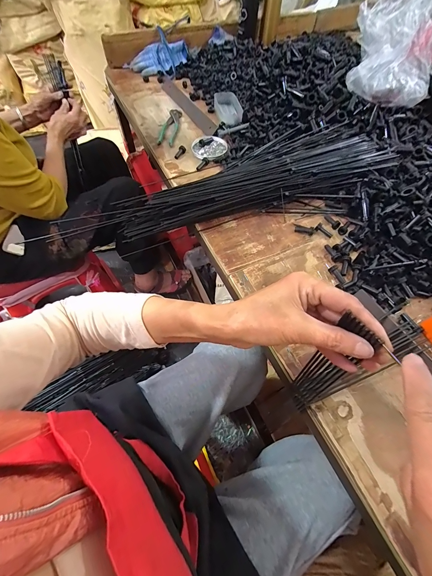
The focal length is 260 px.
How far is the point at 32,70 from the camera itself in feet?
5.125

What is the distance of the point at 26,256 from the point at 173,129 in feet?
1.701

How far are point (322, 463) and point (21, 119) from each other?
3.717 feet

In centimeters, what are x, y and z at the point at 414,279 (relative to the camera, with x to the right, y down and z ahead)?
(35.2, -1.6, 46.0)

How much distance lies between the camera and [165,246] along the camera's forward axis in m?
1.215

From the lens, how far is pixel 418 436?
15.3 centimetres

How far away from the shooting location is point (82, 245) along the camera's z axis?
0.715 m

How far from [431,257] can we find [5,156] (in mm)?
842

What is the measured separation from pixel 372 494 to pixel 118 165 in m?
1.100

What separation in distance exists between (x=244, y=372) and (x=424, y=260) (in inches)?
15.21

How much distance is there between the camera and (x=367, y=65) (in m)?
0.673

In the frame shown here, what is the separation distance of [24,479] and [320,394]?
0.352 meters

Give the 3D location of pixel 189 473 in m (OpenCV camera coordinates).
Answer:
(-0.043, 0.308, 0.429)

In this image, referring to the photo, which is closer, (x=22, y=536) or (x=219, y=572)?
(x=22, y=536)

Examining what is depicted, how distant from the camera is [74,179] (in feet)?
2.976

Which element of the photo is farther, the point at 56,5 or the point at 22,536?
the point at 56,5

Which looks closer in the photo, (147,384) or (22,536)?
(22,536)

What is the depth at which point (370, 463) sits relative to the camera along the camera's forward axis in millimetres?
343

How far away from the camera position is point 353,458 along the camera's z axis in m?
0.346

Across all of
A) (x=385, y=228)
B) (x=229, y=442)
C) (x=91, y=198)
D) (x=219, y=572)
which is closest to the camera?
(x=219, y=572)

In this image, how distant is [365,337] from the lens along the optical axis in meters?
0.209

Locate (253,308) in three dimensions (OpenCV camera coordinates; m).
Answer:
(0.034, 0.018, 0.232)

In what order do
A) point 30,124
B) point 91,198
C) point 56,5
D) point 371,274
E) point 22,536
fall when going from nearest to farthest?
point 22,536 < point 371,274 < point 91,198 < point 30,124 < point 56,5
